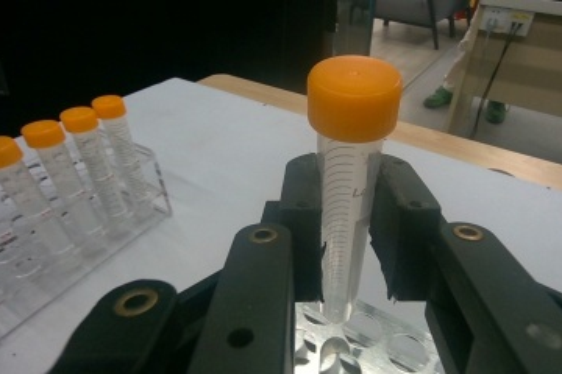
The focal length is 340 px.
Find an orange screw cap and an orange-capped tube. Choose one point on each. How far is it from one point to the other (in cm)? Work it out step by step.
Orange screw cap: pixel (42, 133), depth ≈ 21.3 cm
Orange-capped tube: pixel (355, 81), depth ≈ 6.7 cm
Gap in the image plane ≈ 18.3 cm
Depth gap = 21.3 - 6.7 = 14.6 cm
Straight-line distance = √(gap in the image plane² + depth gap²) = √(18.3² + 14.6²) = 23.4 cm
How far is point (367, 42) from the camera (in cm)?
196.2
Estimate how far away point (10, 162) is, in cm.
20.0
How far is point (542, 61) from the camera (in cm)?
126.8
